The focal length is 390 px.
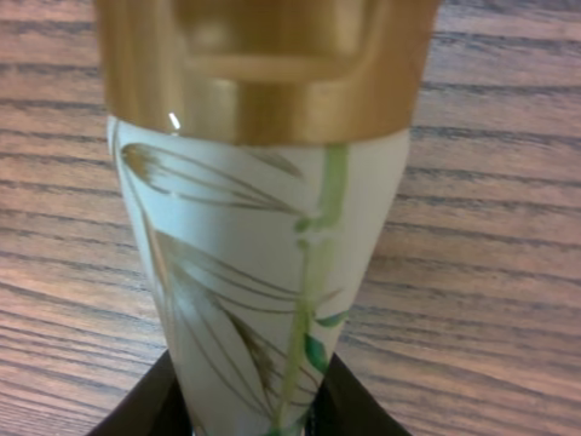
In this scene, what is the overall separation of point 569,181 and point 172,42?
0.310ft

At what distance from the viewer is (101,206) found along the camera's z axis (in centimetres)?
10.1

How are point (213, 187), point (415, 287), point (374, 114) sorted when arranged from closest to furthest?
point (213, 187) < point (374, 114) < point (415, 287)

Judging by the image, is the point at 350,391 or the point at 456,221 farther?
the point at 456,221

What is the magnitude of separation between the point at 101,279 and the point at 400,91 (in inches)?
3.67

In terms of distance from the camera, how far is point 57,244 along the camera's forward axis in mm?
105

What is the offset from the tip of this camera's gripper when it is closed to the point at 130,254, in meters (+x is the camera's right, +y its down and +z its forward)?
(-0.035, -0.024, 0.012)

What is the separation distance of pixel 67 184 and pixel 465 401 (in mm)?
131

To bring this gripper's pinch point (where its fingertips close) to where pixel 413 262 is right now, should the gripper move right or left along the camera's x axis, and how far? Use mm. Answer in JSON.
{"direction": "right", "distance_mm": 42}

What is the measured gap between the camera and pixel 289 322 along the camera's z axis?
0.067 metres

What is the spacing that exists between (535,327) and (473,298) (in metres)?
0.019

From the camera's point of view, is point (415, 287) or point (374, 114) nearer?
point (374, 114)

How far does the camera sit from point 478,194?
0.327ft

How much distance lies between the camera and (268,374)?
6.7 cm

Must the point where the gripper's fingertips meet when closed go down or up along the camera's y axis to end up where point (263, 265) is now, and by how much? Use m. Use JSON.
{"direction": "up", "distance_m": 0.027}

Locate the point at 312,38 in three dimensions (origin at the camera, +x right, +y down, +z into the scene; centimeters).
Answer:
(0.4, -3.5, 7.6)

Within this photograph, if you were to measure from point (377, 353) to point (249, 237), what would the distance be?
0.233 feet

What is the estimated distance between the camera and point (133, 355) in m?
0.119

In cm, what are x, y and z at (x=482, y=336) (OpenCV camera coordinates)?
(5.3, 3.3, 11.4)

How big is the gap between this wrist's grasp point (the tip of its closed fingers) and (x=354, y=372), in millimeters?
40

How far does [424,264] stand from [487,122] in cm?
3.7

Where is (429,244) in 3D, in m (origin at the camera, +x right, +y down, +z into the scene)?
(0.035, 0.007, 0.104)

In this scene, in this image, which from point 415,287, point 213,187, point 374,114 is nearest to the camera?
point 213,187

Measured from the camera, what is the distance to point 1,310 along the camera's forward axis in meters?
0.114

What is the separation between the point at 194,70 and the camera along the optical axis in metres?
0.074

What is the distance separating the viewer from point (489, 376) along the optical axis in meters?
0.119

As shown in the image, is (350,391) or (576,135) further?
(576,135)
